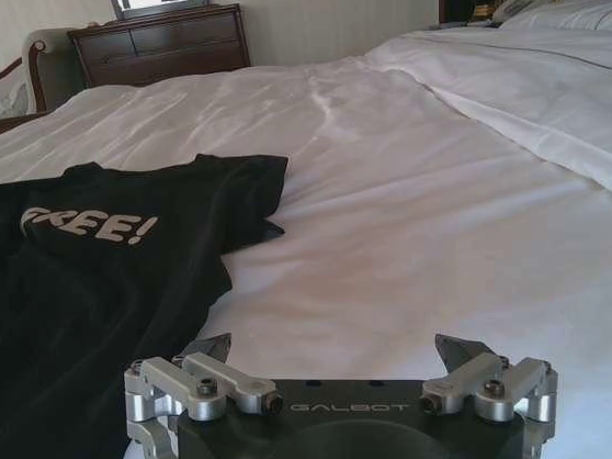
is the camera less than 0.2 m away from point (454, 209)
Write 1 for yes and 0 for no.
0

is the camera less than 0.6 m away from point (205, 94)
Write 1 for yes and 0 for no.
0

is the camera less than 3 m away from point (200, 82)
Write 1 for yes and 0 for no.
1

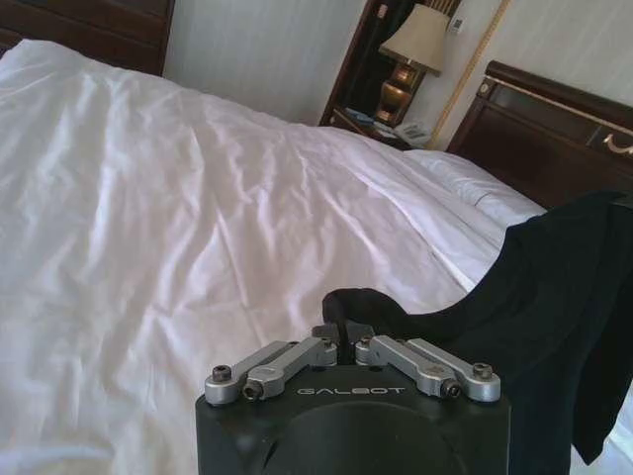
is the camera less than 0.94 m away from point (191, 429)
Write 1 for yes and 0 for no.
1

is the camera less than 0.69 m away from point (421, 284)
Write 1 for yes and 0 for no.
0

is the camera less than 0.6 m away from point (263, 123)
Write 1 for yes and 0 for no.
0

